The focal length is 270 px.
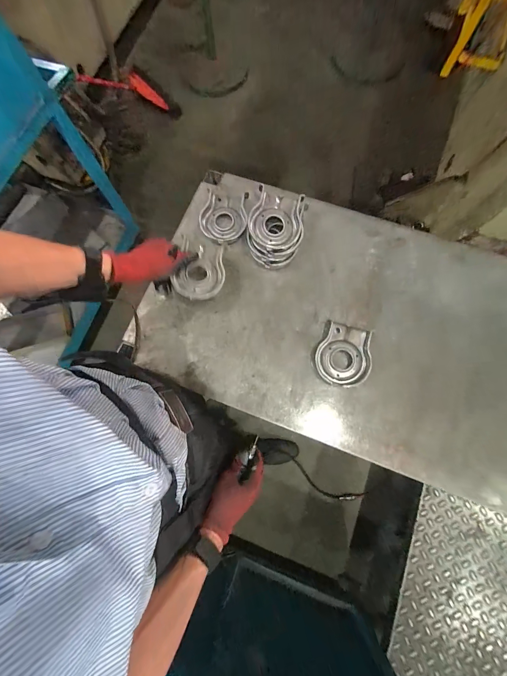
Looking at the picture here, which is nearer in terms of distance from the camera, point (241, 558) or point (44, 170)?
point (241, 558)

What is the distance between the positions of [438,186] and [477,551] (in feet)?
4.190

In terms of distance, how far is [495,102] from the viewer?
3.733 feet

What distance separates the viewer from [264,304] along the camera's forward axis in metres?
0.560

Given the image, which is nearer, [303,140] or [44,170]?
[44,170]

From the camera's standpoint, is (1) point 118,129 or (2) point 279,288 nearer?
(2) point 279,288

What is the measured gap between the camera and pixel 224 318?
0.555 meters

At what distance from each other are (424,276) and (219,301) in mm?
444

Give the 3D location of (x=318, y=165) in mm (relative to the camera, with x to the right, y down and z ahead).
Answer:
(413, -1096, 1684)

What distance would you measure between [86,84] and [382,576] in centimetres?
265.8

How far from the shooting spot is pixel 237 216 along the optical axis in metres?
0.612

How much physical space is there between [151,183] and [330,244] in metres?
1.678

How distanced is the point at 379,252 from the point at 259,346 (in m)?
0.341

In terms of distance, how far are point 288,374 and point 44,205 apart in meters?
1.579

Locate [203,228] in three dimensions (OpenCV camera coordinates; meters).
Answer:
(-0.112, -0.246, 0.594)

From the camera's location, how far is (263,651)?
0.674 meters

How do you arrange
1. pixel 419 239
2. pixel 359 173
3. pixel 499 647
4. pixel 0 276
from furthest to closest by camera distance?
pixel 359 173
pixel 499 647
pixel 419 239
pixel 0 276

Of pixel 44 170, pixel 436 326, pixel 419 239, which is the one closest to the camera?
pixel 436 326

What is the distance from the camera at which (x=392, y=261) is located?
58.6 centimetres

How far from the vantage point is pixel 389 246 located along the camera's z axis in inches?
23.26

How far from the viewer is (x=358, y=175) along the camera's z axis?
62.97 inches

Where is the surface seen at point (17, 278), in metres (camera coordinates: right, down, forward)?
(-0.292, -0.073, 0.328)

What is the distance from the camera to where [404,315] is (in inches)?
21.56
